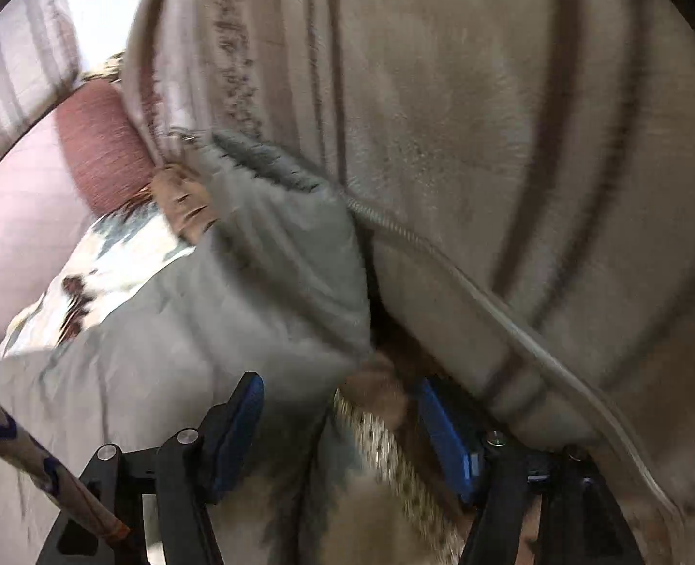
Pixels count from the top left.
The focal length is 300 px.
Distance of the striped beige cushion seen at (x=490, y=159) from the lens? ~0.06 meters
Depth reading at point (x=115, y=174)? ~0.29 meters
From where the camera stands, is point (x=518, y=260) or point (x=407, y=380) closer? point (x=518, y=260)
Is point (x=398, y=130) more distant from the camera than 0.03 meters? yes
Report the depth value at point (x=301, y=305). ~0.14 meters
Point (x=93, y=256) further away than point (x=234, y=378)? yes
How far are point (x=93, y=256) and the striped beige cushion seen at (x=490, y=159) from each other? ~0.38 meters
